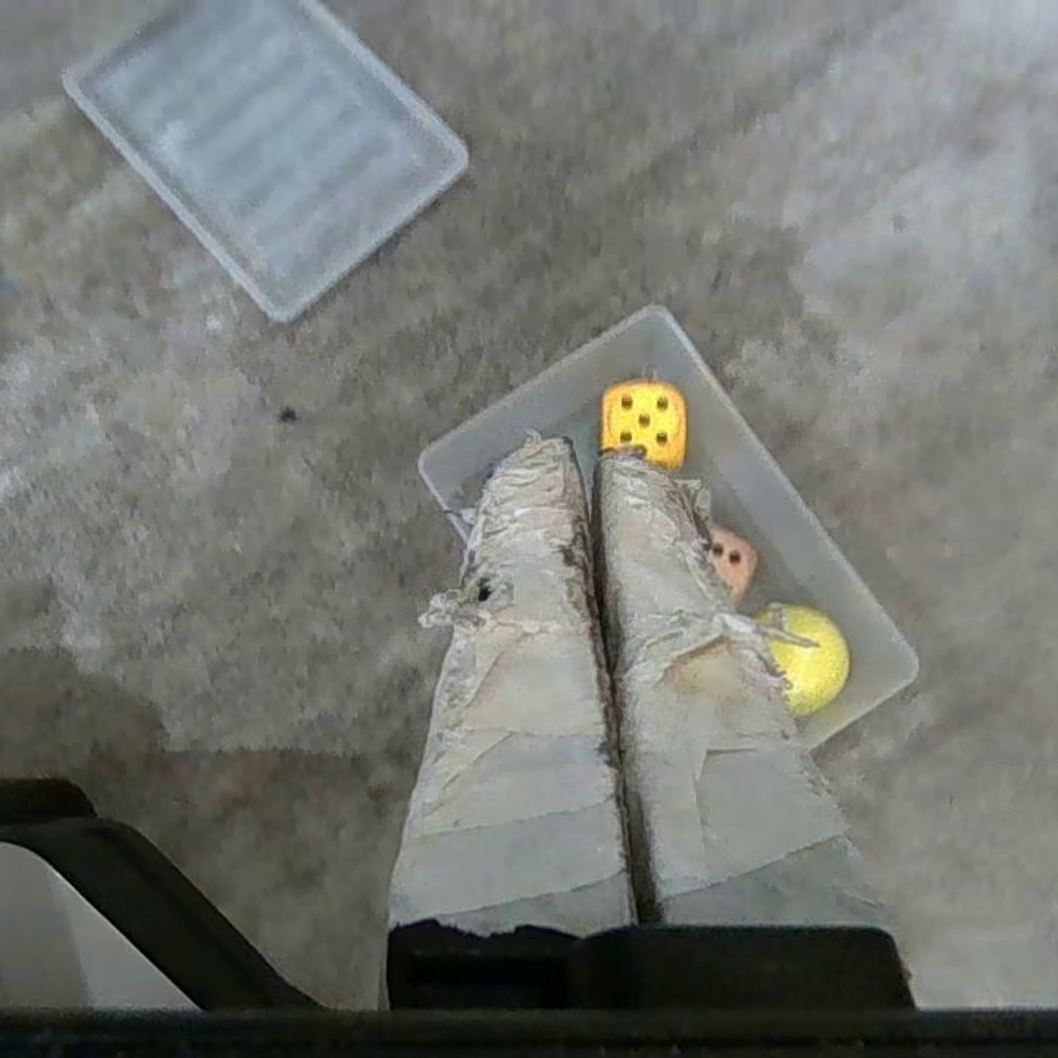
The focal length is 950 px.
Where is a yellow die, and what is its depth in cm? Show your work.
Pixel: (647, 416)
Edge pixels: (603, 425), (685, 425)
Apparent span = 685 - 603 = 82 px
True span ≈ 5.1 cm
Distance from the camera = focal length * true span / apparent span = 950 * 5.1 / 82 = 59.1 cm
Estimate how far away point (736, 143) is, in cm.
67.7
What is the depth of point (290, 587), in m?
0.643
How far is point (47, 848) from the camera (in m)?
0.378
